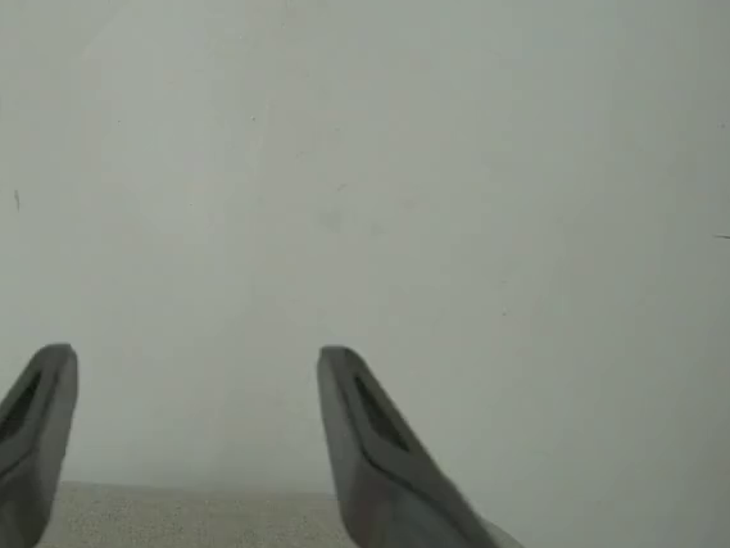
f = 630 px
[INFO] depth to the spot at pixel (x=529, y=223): 61.8 centimeters.
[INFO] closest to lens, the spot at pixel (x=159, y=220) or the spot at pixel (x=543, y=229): The spot at pixel (x=159, y=220).
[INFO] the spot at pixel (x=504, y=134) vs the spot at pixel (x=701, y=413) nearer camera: The spot at pixel (x=504, y=134).
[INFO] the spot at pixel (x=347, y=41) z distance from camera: 51.9 centimeters.
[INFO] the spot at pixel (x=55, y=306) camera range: 50.6 centimeters.
